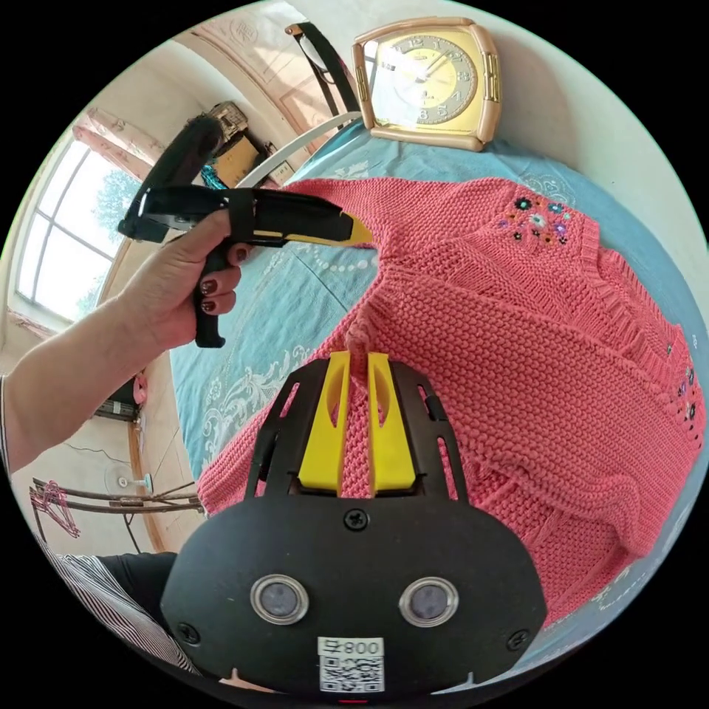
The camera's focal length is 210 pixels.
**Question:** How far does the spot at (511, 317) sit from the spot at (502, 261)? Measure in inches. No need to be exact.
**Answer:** Approx. 3 in

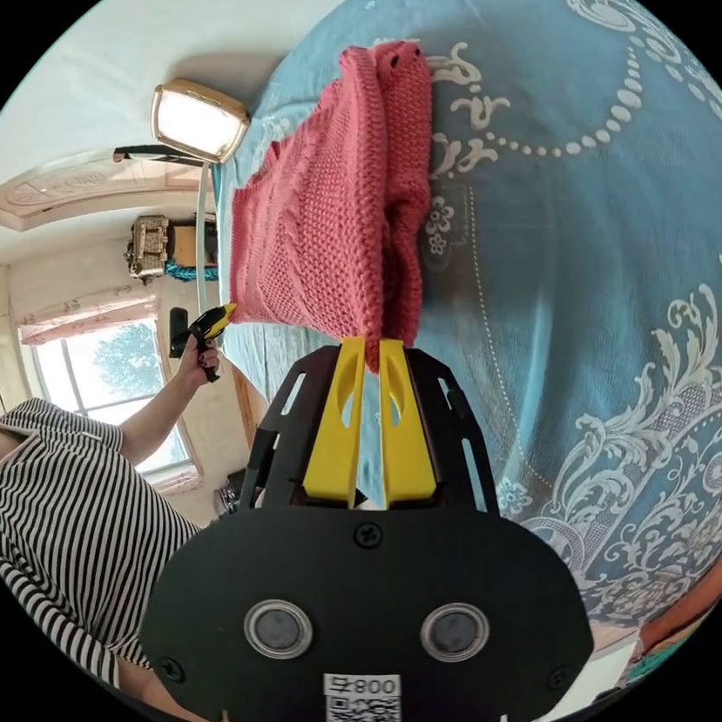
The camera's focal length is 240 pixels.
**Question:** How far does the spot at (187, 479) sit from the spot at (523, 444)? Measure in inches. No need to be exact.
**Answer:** Approx. 168 in

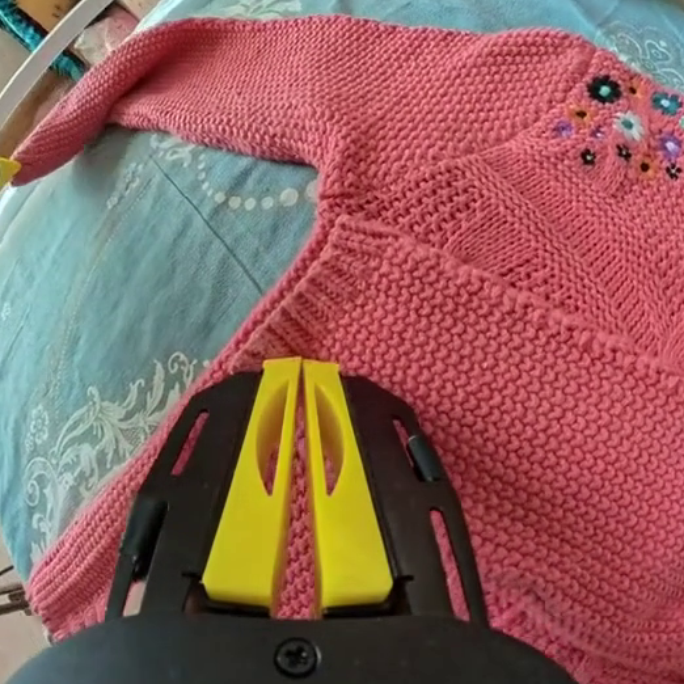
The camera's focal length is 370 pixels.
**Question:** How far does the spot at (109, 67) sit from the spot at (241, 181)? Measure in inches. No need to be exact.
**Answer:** Approx. 9 in

